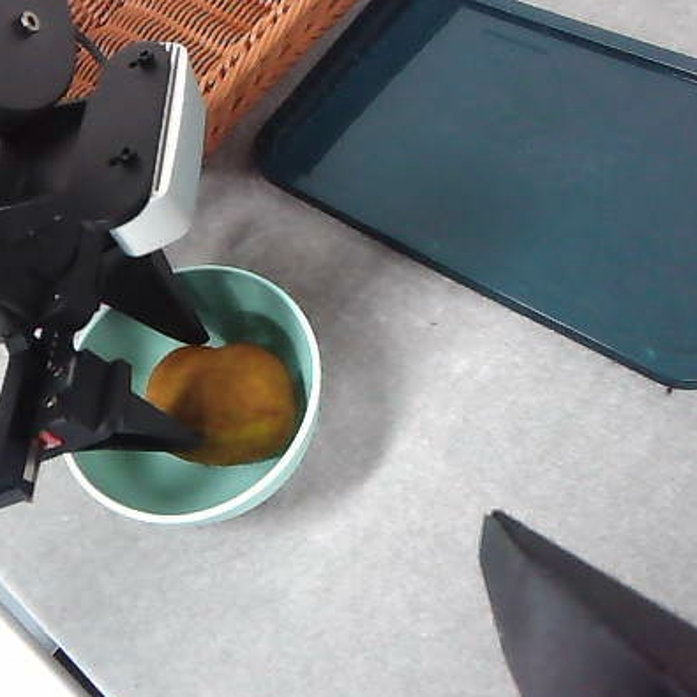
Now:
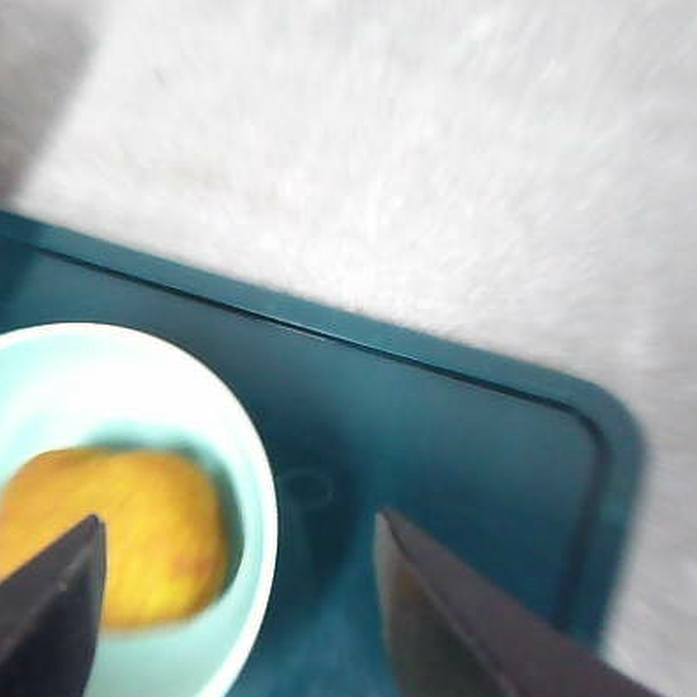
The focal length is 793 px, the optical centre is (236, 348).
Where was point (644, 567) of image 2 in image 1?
out of view
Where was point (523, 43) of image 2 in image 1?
out of view
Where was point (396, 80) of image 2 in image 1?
out of view
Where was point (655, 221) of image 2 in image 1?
out of view
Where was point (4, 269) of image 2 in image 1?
[433, 10]
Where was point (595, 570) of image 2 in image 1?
out of view
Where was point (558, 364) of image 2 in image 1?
out of view
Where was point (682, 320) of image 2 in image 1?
out of view
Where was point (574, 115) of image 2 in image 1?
out of view
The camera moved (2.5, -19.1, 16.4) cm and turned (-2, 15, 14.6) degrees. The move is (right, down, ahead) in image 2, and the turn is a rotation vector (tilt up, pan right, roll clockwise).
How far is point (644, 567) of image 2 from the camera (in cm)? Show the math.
Match in image 1: out of view, so can't triangulate
Depth by eye ~ 24.2 cm
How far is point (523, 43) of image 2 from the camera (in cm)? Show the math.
Match in image 1: out of view, so can't triangulate
Depth by eye ~ 31.1 cm
